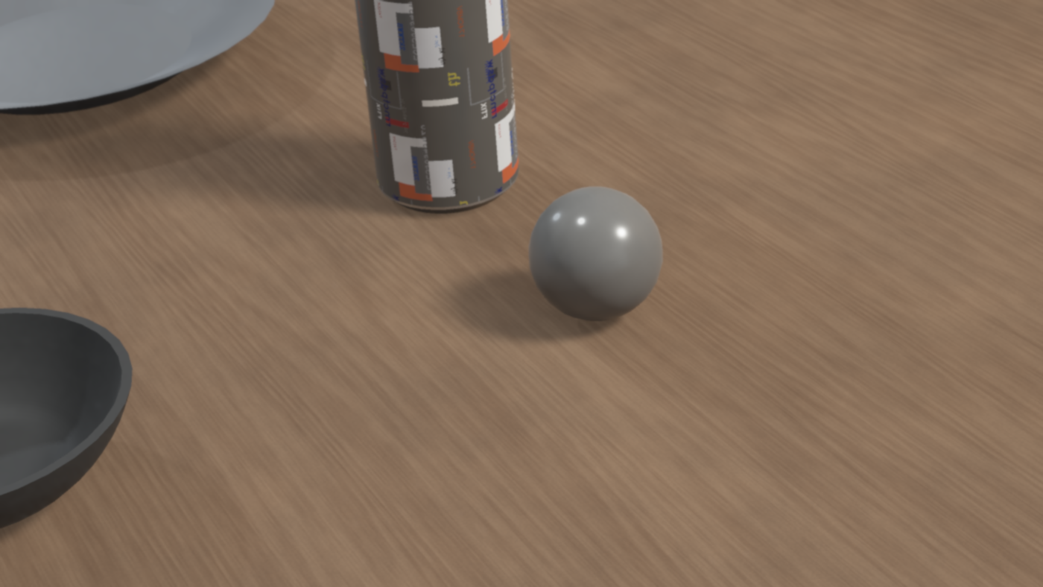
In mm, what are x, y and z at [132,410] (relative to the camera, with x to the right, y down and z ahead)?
(-119, 36, 489)

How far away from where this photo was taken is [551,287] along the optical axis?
497 mm

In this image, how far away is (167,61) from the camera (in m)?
0.699

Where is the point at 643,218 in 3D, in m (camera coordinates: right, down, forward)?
(0.038, -0.023, 0.497)

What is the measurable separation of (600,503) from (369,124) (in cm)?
25.5

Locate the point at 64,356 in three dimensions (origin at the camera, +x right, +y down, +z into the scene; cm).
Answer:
(-13.8, 1.9, 48.2)

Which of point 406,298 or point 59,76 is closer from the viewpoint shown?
point 406,298

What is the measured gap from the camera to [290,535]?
0.436 metres

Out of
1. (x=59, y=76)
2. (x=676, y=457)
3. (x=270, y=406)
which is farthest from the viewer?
(x=59, y=76)

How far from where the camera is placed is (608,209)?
19.37 inches

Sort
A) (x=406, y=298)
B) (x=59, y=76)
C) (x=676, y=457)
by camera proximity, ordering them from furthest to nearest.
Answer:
(x=59, y=76) → (x=406, y=298) → (x=676, y=457)

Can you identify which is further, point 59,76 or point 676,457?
point 59,76

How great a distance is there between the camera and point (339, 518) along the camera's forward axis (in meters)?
0.440

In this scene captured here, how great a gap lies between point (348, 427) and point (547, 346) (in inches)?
2.79

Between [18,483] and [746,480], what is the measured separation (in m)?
0.196

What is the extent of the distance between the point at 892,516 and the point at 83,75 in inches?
16.57

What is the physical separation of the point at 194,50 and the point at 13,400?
0.843 feet

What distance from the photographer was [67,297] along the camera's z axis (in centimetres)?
54.6

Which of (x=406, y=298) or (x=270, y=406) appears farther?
(x=406, y=298)

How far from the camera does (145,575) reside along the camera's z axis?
0.425 m

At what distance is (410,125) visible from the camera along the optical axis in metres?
0.557

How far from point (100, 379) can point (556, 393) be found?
0.445ft

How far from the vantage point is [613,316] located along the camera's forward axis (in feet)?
1.648
